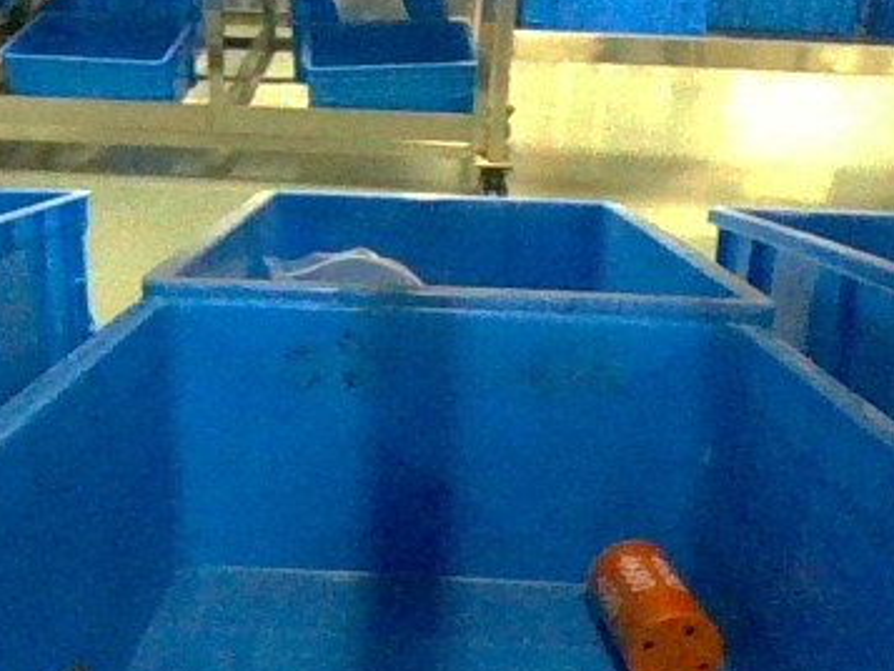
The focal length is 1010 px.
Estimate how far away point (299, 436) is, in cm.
54.7
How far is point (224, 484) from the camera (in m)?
0.556
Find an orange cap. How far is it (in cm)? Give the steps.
Pixel: (669, 642)
Endpoints: (613, 644), (690, 593)
Apparent size = sqrt((690 - 613)^2 + (644 - 593)^2) = 92 px
Real size ≈ 4.3 cm
Distance = focal length * real size / apparent size = 1010 * 4.3 / 92 = 47.2 cm
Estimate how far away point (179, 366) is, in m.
0.533
